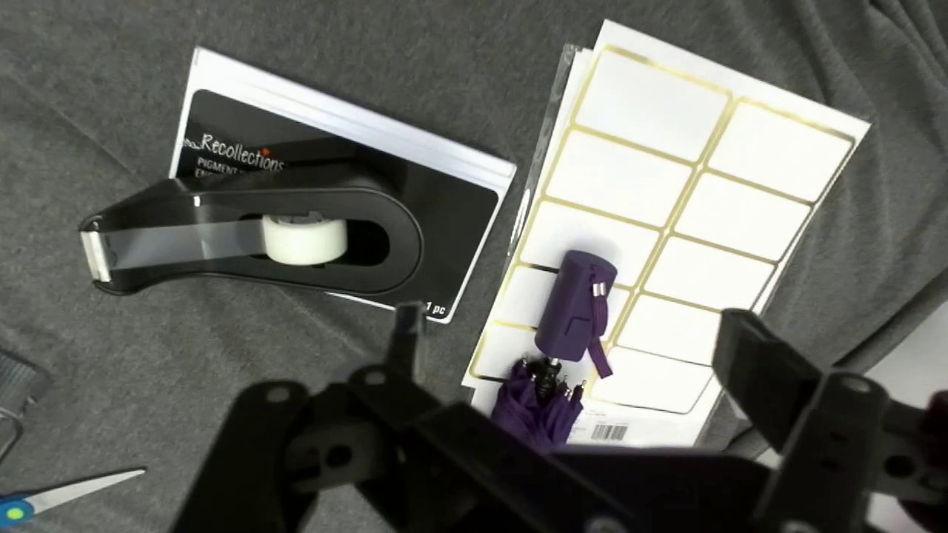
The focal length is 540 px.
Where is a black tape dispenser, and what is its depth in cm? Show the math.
Position in the image: (369, 273)
Edge pixels: (251, 172), (251, 280)
Size in pixels = 280 - 172 = 108 px
Real size ≈ 6.1 cm
Distance = focal length · real size / size in pixels = 540 · 6.1 / 108 = 30.5 cm
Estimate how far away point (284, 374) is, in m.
0.404
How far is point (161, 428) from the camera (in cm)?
40.7
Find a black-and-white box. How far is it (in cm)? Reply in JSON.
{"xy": [459, 236], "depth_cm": 37.3}
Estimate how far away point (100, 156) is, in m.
0.319
